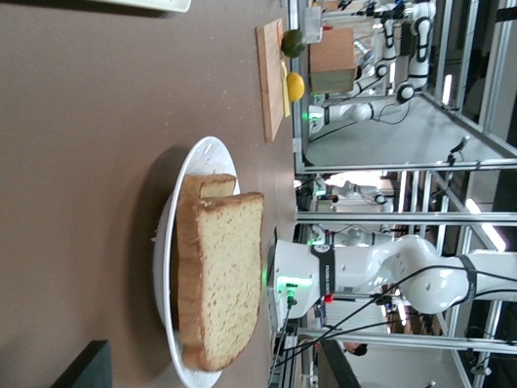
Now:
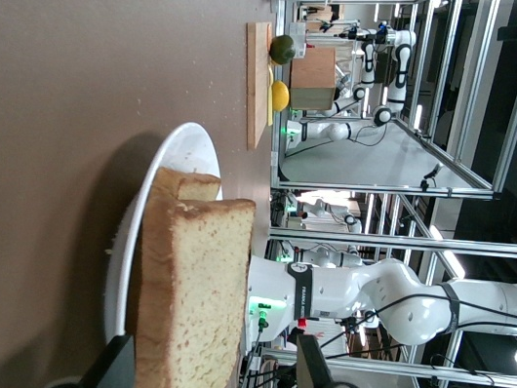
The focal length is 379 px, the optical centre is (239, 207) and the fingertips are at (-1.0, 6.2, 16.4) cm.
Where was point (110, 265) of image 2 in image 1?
[155, 249]
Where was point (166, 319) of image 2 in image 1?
[197, 284]
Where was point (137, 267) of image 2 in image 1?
[174, 249]
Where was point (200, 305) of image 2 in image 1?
[223, 275]
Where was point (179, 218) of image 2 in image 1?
[202, 212]
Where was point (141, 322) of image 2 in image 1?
[181, 287]
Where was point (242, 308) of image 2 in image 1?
[259, 279]
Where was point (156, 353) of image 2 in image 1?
[192, 309]
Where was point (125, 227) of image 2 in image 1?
[164, 221]
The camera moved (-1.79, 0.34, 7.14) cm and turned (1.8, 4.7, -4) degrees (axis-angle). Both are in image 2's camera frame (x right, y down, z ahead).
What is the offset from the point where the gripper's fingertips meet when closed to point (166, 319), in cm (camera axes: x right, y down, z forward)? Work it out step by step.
Match in image 1: (197, 284)
Lens distortion: small
Without the rotation = (197, 284) rotated by (-1.8, -4.7, 4) degrees = (159, 293)
Shift in y = 293 − 319 = -26 px
Pixels from centre = 293 − 207 = 86 px
Depth = (focal length × move down − pixels from centre × move ahead) ÷ shift = (379 × 0.34 − 86 × 7.14) ÷ (-26) = (128.86 − 614.04) ÷ (-26) = -485.18 ÷ (-26) = 18.7 cm
Right of the camera = (x − centre x) × depth ÷ focal length = (166 − 239) × 18.7 ÷ 379 = -3.6 cm
Down from the camera = (y − centre y) × depth ÷ focal length = (319 − 207) × 18.7 ÷ 379 = 5.5 cm
Offset = (right, down, depth) − fingertips = (-3.6, 5.5, 18.7) − (-1.0, 6.2, 16.4) = (-2.6, -0.7, 2.3) cm
Between the fingers? no
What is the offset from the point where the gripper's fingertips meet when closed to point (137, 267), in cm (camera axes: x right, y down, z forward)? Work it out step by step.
Match in image 1: (174, 249)
Lens distortion: small
Without the rotation = (174, 249) rotated by (-1.8, -4.7, 4) degrees = (138, 256)
Shift in y = 256 − 267 = -11 px
Pixels from centre = 256 − 207 = 49 px
Depth = (focal length × move down − pixels from centre × move ahead) ÷ shift = (379 × 0.34 − 49 × 7.14) ÷ (-11) = (128.86 − 349.86) ÷ (-11) = -221 ÷ (-11) = 20.1 cm
Right of the camera = (x − centre x) × depth ÷ focal length = (137 − 239) × 20.1 ÷ 379 = -5.4 cm
Down from the camera = (y − centre y) × depth ÷ focal length = (267 − 207) × 20.1 ÷ 379 = 3.2 cm
Offset = (right, down, depth) − fingertips = (-5.4, 3.2, 20.1) − (-1.0, 6.2, 16.4) = (-4.4, -3.0, 3.7) cm
Between the fingers? no
